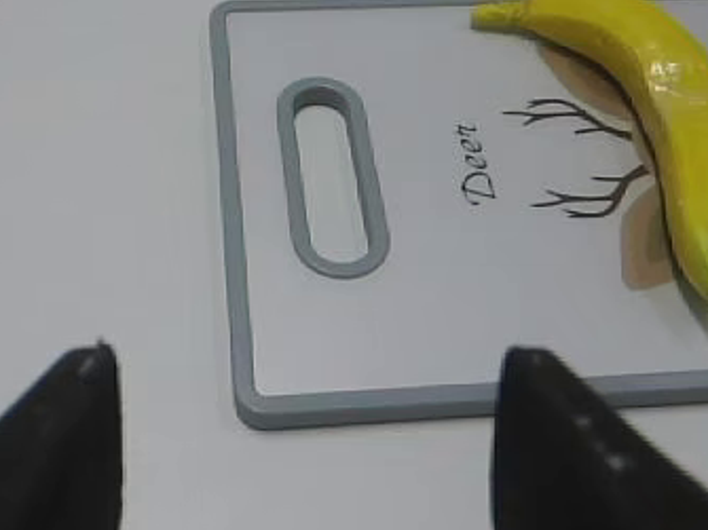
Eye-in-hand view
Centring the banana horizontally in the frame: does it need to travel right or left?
Left.

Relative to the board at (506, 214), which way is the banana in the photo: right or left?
Right.

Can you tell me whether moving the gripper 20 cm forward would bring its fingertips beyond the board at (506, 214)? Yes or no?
No.

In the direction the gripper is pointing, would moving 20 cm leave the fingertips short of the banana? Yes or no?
Yes.

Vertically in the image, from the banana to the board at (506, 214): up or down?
Down.

